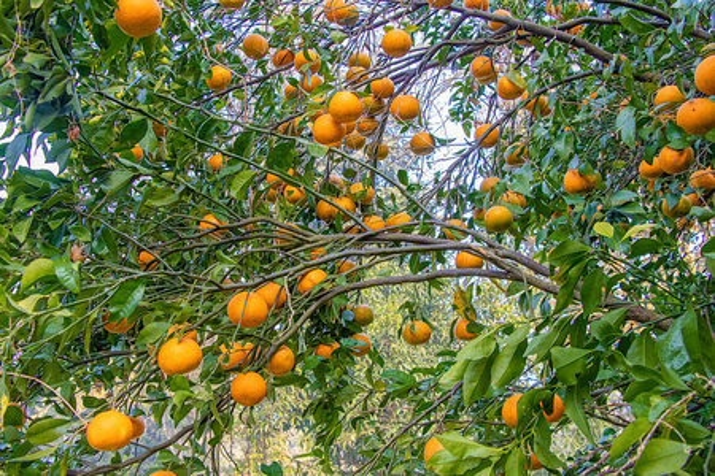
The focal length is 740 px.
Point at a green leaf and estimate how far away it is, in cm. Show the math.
Position in the image: (46, 430)
Endpoints: (26, 437), (72, 422)
Apparent size = √((72 − 26)² + (437 − 422)²) = 48 px
Real size ≈ 7.4 cm
Distance from the camera = focal length × real size ÷ apparent size = 740 × 7.4 ÷ 48 = 114.1 cm
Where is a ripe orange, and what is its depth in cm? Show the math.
Position in the image: (110, 430)
Endpoints: (88, 437), (131, 424)
Apparent size = √((131 − 88)² + (437 − 424)²) = 45 px
Real size ≈ 6.9 cm
Distance from the camera = focal length × real size ÷ apparent size = 740 × 6.9 ÷ 45 = 113.5 cm
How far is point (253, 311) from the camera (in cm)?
130.6
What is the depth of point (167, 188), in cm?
146.6
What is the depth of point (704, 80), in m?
1.285
